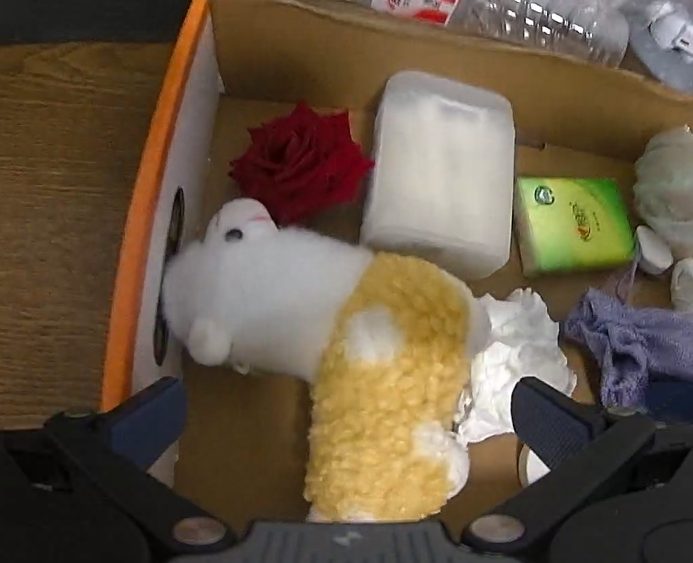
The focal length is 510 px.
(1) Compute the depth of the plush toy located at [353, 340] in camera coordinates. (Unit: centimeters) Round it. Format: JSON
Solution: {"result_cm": 16}
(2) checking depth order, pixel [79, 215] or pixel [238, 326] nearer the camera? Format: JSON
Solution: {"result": "pixel [238, 326]"}
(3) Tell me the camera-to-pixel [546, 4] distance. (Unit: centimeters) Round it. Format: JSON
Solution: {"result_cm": 23}
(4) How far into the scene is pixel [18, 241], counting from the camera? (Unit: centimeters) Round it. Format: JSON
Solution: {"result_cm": 20}
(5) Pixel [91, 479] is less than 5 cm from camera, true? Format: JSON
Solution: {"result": false}
